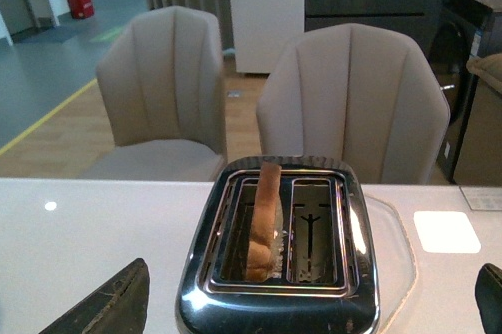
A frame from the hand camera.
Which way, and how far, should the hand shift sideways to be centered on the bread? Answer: left: 0.022 m
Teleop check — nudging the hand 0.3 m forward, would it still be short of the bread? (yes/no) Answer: no
